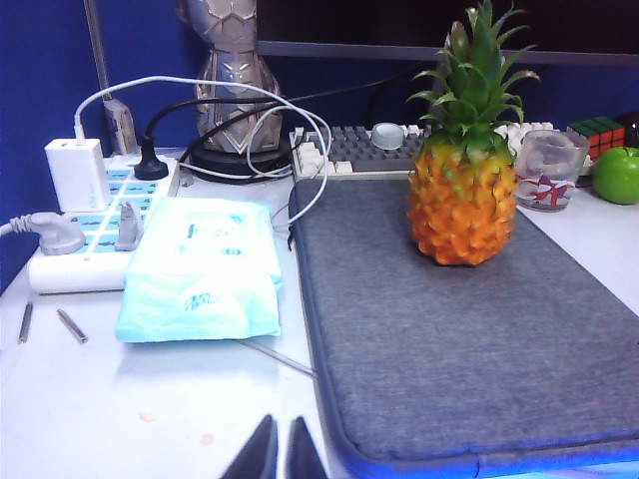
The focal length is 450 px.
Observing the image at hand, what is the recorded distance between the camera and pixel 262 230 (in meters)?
0.431

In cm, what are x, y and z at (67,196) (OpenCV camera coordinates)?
(-26.7, -4.6, 46.7)

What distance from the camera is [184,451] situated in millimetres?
278

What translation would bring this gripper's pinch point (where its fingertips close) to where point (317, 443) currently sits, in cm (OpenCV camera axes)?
(0.2, 9.0, 19.1)

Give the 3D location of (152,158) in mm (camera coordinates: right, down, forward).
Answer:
(-216, -101, 558)

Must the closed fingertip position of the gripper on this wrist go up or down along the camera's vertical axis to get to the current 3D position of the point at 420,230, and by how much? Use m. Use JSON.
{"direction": "up", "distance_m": 0.048}

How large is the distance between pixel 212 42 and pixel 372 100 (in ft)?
0.904

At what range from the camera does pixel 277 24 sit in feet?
1.779

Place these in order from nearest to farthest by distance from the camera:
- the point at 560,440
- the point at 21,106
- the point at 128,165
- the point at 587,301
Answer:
the point at 560,440 → the point at 587,301 → the point at 21,106 → the point at 128,165

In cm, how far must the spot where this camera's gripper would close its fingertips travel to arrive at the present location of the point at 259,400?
23.3

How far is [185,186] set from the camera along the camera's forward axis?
24.54 inches

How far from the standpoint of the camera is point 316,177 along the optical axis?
0.607m

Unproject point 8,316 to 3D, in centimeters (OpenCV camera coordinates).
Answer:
(-26.6, 6.3, 37.8)

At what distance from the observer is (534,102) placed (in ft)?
2.530

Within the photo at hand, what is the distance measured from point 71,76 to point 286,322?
436 mm

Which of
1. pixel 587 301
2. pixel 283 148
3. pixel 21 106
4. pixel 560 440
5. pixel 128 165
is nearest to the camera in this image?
pixel 560 440

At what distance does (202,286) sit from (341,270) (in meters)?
0.131

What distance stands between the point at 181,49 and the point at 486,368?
604 mm

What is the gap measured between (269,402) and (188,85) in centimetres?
54.6

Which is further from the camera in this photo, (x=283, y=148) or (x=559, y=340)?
(x=283, y=148)

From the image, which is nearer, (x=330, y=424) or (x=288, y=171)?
(x=330, y=424)

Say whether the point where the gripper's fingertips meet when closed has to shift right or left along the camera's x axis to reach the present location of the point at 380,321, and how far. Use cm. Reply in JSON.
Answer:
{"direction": "right", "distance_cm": 5.1}

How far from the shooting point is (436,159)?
397mm

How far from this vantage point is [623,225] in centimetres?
57.8

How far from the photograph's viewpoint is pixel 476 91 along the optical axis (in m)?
0.378

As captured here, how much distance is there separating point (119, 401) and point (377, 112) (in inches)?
23.53

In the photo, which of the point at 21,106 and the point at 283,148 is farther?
the point at 283,148
